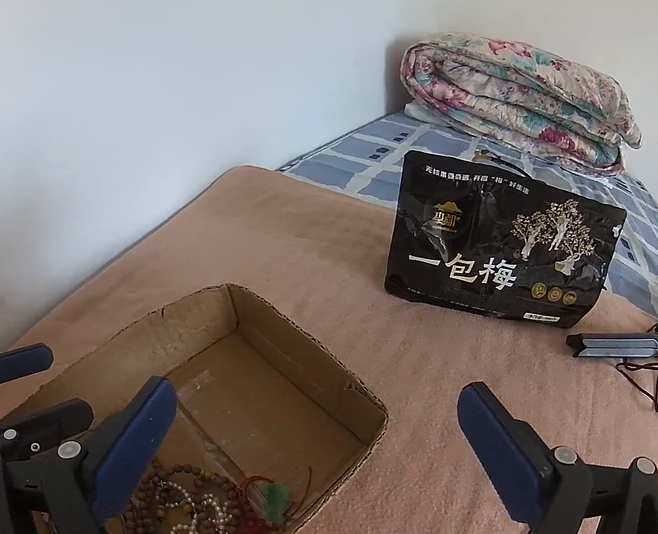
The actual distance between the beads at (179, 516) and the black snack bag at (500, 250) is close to 14in.
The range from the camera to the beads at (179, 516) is 7in.
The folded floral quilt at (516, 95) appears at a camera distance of 30in.
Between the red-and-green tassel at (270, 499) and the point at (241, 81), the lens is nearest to the red-and-green tassel at (270, 499).
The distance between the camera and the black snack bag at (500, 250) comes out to 12in.
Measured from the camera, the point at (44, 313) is 12in away.
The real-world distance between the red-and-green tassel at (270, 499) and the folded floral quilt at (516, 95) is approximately 41in.
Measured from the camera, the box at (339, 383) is 8in away.
